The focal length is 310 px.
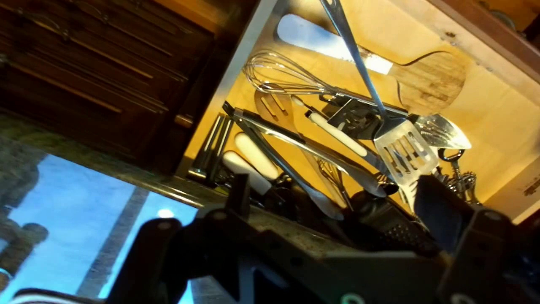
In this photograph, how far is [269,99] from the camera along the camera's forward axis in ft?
1.626

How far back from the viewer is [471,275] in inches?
3.06

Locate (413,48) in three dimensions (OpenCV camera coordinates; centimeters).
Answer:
(20.8, -15.5, 45.7)

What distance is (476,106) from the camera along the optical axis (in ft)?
1.667

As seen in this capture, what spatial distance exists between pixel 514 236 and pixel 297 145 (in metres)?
0.404

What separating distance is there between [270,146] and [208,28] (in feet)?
2.544

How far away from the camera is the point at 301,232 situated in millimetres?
461

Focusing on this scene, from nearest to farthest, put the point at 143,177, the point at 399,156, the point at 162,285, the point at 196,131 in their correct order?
the point at 162,285
the point at 143,177
the point at 196,131
the point at 399,156

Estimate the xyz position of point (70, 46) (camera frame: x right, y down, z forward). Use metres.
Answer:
(-0.374, -0.197, 0.573)

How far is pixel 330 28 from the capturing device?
0.434 m

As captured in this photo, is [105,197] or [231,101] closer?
[105,197]

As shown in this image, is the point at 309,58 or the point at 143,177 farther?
the point at 309,58

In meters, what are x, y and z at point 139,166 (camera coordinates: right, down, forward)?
(-0.178, 0.018, 0.415)

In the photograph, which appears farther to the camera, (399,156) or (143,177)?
(399,156)

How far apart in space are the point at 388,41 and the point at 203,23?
851mm

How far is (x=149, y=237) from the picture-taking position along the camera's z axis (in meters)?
0.102

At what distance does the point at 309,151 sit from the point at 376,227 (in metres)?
0.218

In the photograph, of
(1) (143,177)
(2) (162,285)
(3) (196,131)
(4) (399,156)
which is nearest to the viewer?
(2) (162,285)

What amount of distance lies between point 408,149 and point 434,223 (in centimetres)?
41.9

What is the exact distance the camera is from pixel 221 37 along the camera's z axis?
45.29 inches

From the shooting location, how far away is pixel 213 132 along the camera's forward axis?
51.5 cm

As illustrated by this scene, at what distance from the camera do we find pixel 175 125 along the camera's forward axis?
0.560 m

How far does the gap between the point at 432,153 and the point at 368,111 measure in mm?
134
